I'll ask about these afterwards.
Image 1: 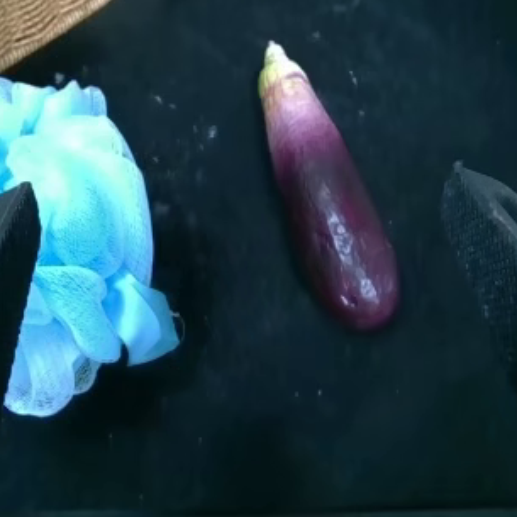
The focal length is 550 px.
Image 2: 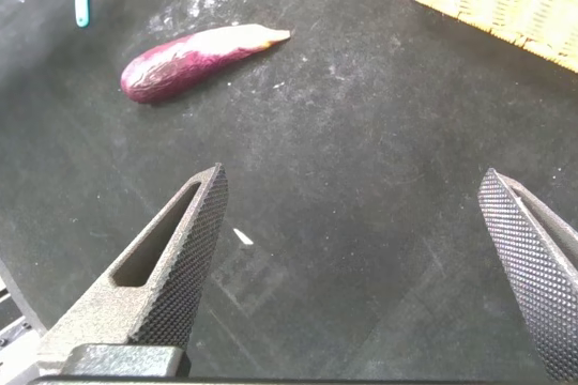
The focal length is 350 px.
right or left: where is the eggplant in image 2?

Left

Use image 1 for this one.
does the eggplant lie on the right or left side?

Right

